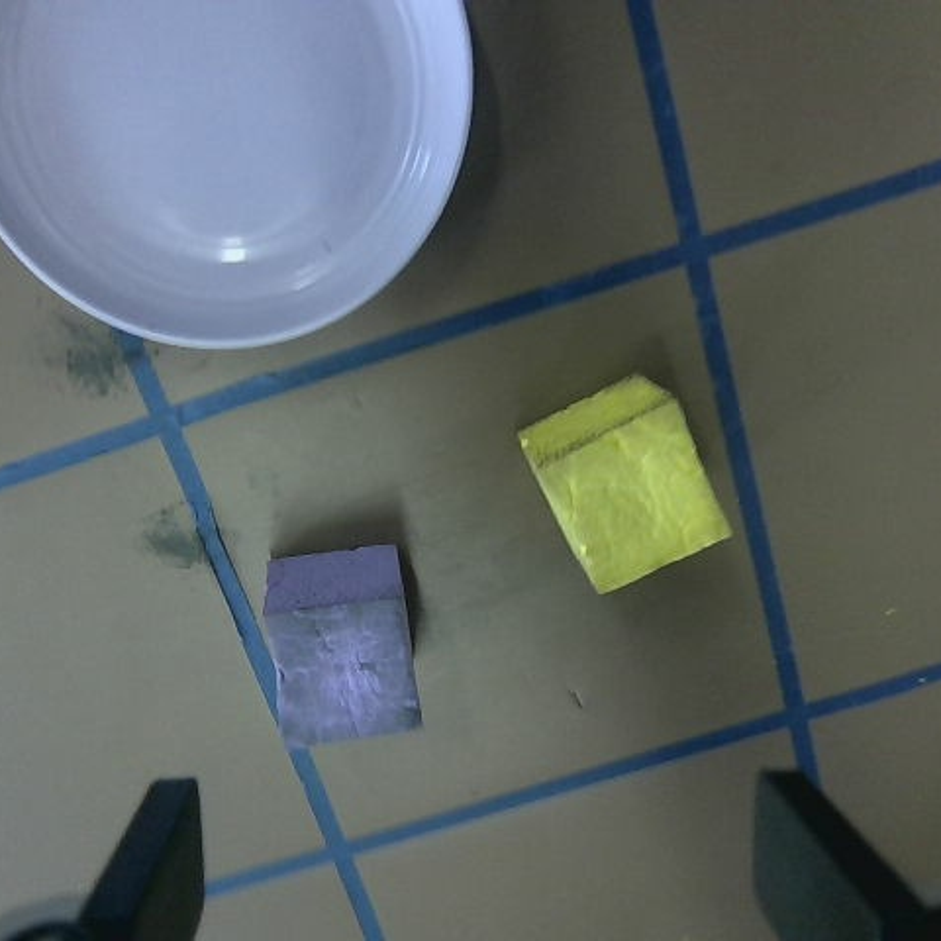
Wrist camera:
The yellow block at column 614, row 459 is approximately 0.059 m in width.
